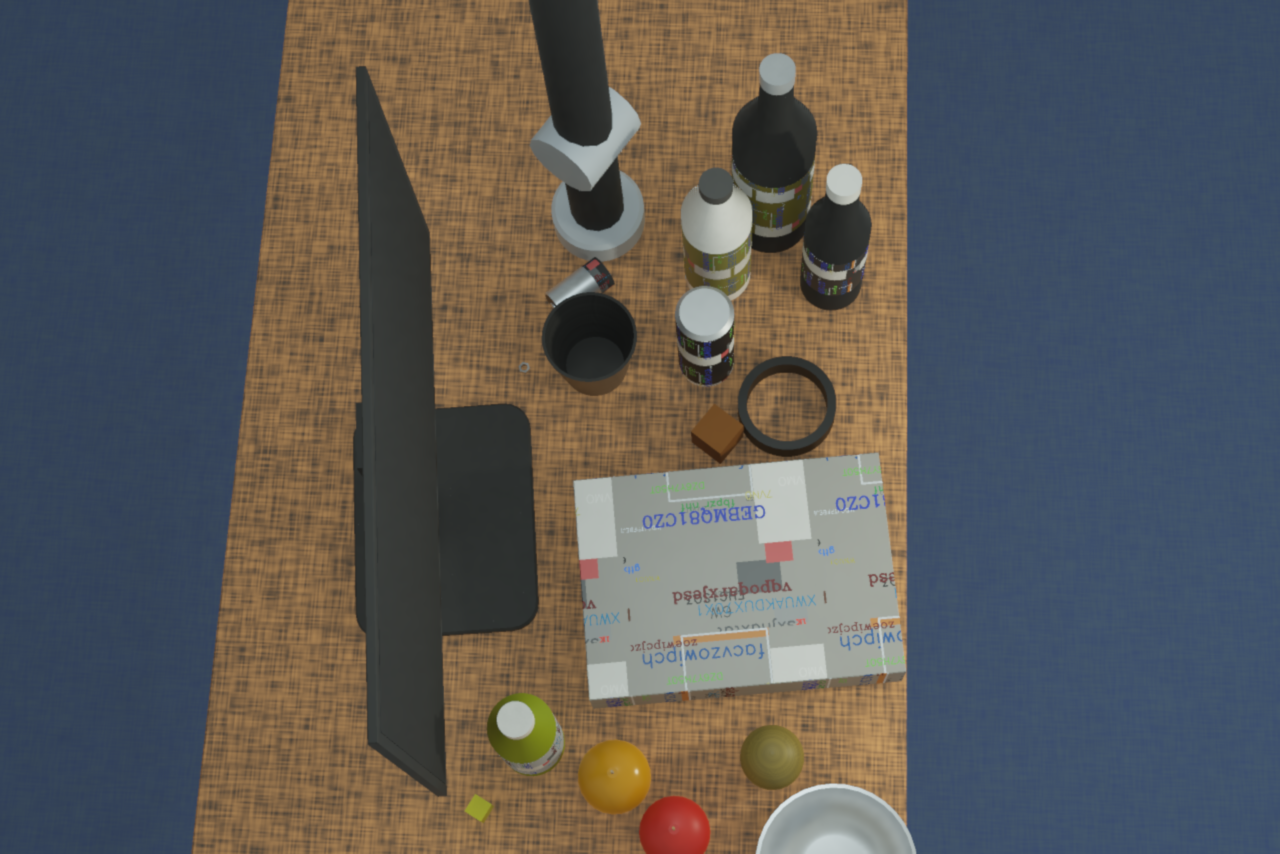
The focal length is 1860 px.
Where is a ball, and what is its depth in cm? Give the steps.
Position in the image: (772, 757)
Edges: (772, 725), (772, 789)
Span in the image = 789 − 725 = 64 px
True span ≈ 5.5 cm
Depth = focal length × true span / span in the image = 1860 × 5.5 / 64 = 159.8 cm
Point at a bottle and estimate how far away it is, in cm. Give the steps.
Position in the image: (526, 734)
Edges: (498, 753), (553, 716)
Span in the image = √((553 − 498)² + (753 − 716)²) = 66 px
True span ≈ 5.6 cm
Depth = focal length × true span / span in the image = 1860 × 5.6 / 66 = 157.8 cm
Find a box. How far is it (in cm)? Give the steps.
Position in the image: (737, 581)
Edges: (582, 594), (892, 566)
Span in the image = √((892 − 582)² + (594 − 566)²) = 311 px
True span ≈ 27.9 cm
Depth = focal length × true span / span in the image = 1860 × 27.9 / 311 = 166.9 cm
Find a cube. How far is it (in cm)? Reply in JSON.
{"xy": [479, 808], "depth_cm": 165.1}
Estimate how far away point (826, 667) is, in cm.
164.3
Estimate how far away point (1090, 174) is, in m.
2.581
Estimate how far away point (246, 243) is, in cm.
261.0
